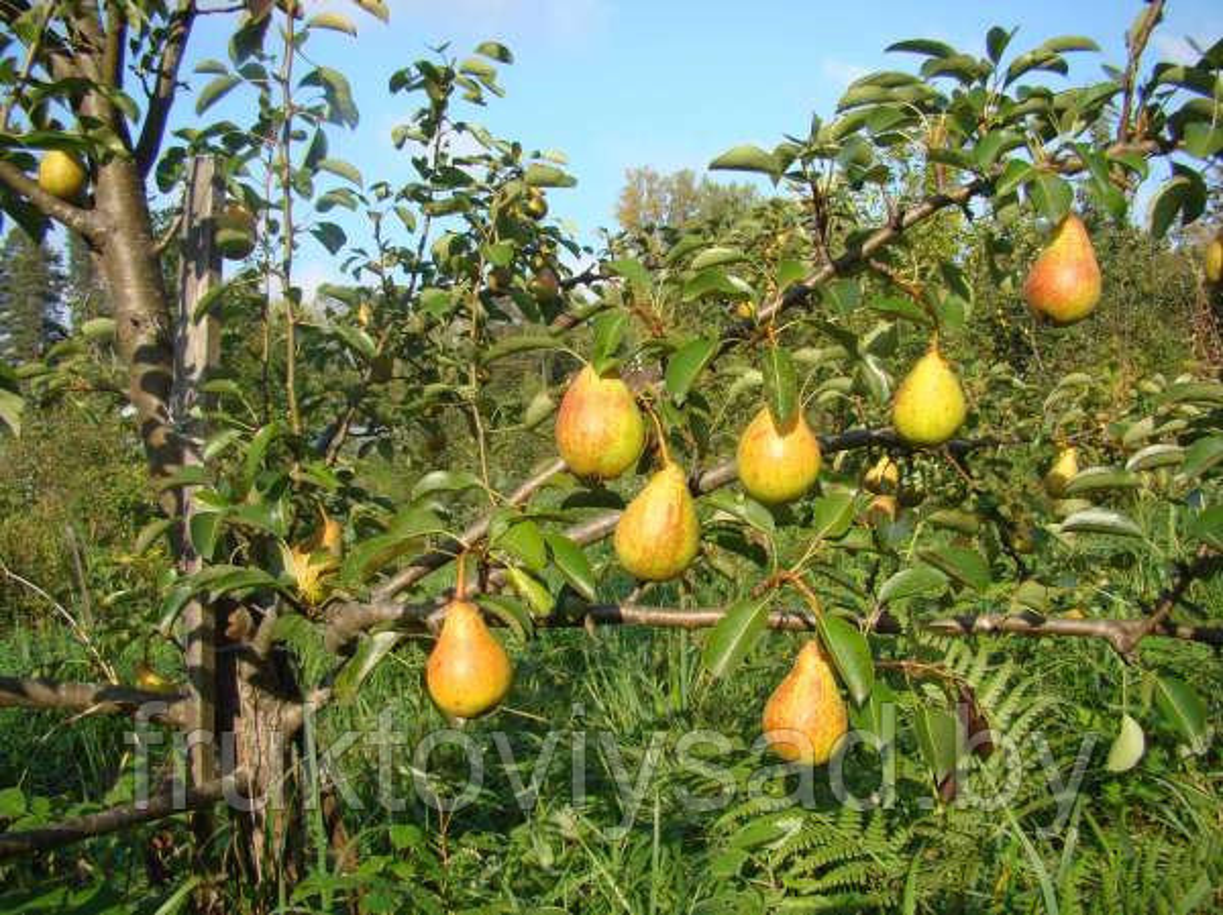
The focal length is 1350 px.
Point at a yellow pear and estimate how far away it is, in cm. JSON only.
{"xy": [467, 665], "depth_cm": 105.8}
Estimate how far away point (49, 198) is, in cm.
135.4
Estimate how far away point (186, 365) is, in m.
1.409
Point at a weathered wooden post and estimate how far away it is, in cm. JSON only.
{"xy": [188, 426], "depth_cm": 141.2}
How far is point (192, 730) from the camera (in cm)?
135.4
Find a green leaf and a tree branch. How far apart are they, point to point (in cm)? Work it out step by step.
Green leaf: at (848, 655), depth ~ 98.1 cm
Tree branch: at (577, 532), depth ~ 119.0 cm
Gap across the image ~ 21.6 cm
Depth gap = 119.0 - 98.1 = 20.9 cm
Distance = sqrt(gap across the image**2 + depth gap**2) = sqrt(21.6**2 + 20.9**2) = 30.1 cm
